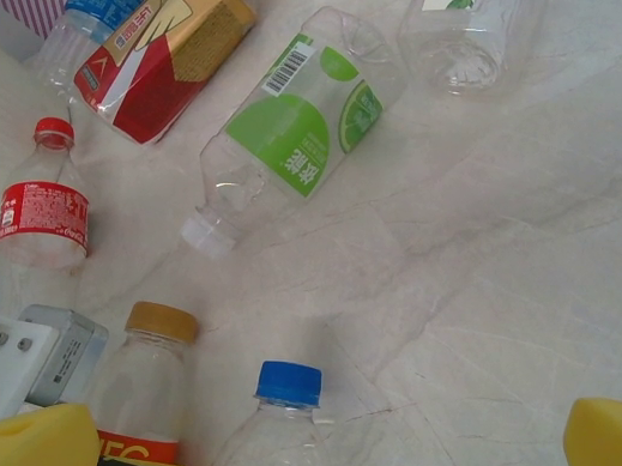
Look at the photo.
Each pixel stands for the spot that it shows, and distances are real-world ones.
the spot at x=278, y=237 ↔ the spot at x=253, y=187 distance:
51 mm.
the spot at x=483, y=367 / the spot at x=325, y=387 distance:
83 mm.
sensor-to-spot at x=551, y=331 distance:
208 mm.
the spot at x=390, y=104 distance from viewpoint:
294 mm.
